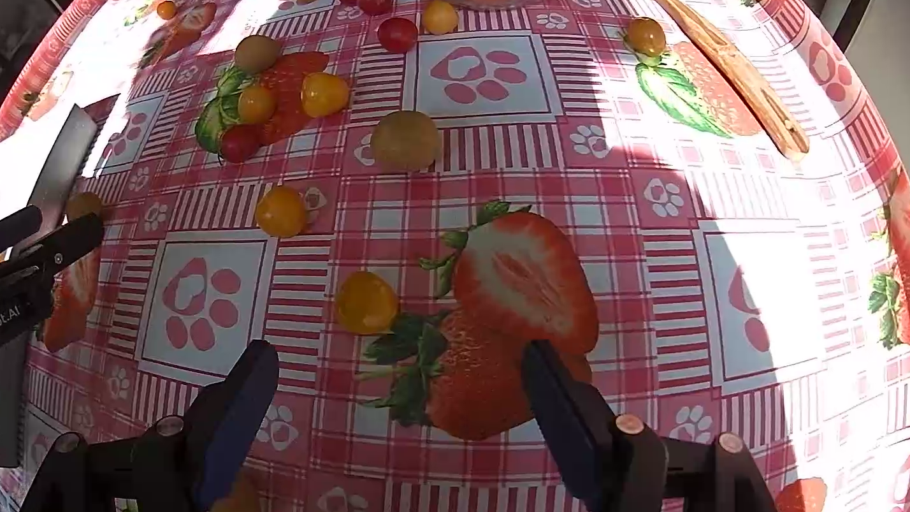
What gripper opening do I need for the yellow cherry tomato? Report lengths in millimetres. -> 21 mm.
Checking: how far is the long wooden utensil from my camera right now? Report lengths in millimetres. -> 155 mm.
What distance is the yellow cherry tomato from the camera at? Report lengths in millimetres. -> 129 mm.
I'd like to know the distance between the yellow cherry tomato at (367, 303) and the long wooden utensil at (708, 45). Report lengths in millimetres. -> 239 mm.
